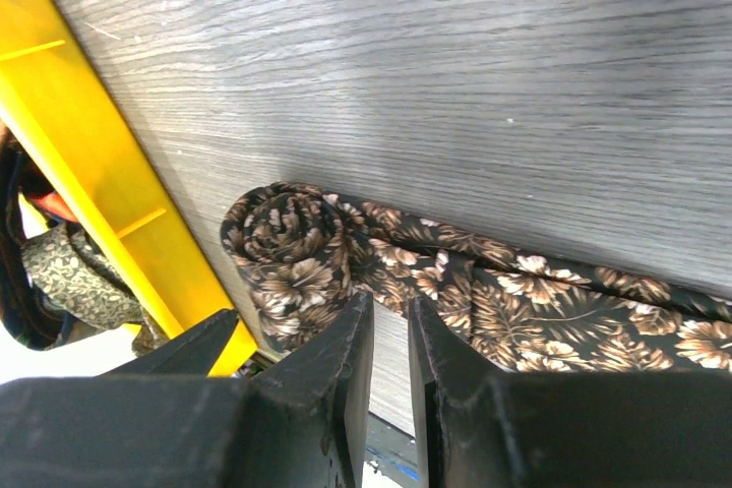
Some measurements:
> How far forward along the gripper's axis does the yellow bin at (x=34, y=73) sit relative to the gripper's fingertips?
about 168 mm
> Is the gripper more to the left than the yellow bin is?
no
